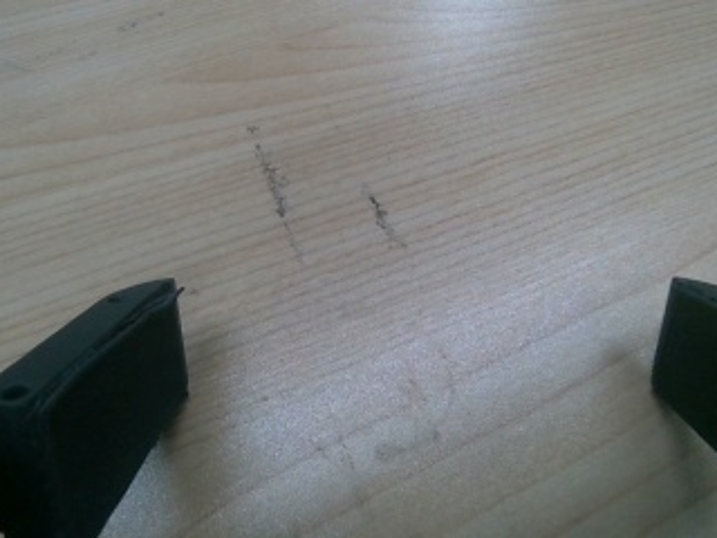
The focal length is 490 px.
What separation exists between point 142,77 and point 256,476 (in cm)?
11.1

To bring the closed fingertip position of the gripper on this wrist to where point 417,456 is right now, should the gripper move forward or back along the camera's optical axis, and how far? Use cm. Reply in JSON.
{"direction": "back", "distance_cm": 2.2}

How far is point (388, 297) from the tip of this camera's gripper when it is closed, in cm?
0.9

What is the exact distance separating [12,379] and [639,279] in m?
0.114

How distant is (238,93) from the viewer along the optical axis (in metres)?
0.133

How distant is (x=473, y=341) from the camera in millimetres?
100

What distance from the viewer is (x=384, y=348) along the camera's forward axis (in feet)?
0.329

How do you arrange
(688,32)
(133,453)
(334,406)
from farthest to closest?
(688,32) > (334,406) > (133,453)

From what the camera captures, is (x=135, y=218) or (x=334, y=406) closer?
(x=334, y=406)

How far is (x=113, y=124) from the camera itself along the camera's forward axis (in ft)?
0.423

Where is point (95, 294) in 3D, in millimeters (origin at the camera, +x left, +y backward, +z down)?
(58, -108, 6)

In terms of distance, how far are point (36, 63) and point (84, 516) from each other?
13.2 cm

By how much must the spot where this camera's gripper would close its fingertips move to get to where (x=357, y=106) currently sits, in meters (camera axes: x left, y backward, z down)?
(0.012, -0.016, -0.051)

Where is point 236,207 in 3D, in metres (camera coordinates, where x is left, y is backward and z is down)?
(0.029, -0.117, -0.015)

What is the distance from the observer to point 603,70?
0.133m

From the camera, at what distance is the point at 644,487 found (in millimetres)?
87

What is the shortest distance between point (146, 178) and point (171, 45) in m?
0.047

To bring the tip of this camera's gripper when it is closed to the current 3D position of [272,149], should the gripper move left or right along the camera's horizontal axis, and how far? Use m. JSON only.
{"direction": "left", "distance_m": 0.033}

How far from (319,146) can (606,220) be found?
0.235ft

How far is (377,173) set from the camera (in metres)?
0.120

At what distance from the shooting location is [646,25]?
141 mm

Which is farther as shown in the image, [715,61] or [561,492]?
[715,61]

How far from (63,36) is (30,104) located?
0.087 feet

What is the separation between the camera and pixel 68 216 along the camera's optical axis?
117mm

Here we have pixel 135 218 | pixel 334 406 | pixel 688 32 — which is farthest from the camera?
pixel 688 32

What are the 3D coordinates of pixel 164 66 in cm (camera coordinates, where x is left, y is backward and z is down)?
(5.5, -13.8, -5.8)

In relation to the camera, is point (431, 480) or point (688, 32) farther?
point (688, 32)
